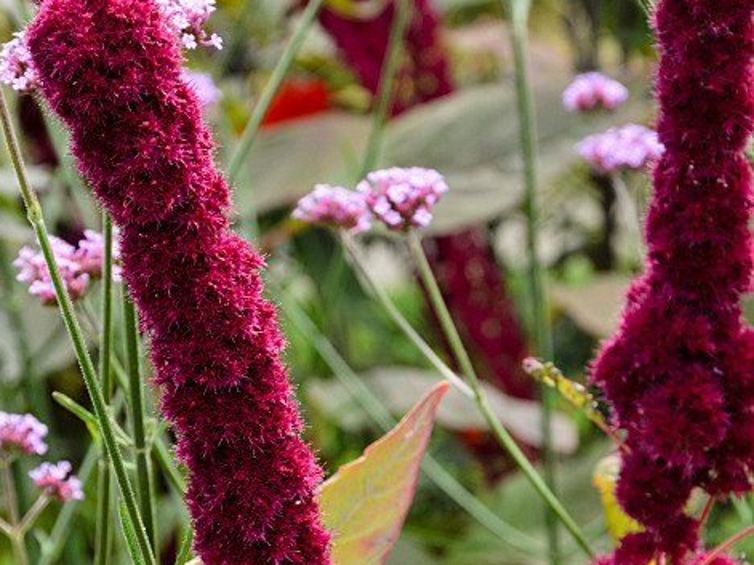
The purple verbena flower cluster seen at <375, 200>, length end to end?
6.0cm.
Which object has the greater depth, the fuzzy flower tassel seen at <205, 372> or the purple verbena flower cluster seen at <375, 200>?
The purple verbena flower cluster.
